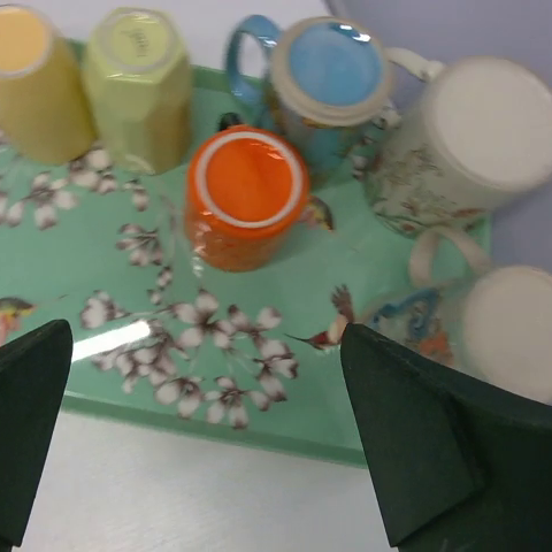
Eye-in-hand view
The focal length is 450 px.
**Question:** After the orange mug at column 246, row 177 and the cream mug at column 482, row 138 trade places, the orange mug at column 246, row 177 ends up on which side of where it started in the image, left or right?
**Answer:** Right.

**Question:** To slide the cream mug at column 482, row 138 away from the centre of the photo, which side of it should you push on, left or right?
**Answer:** Left.

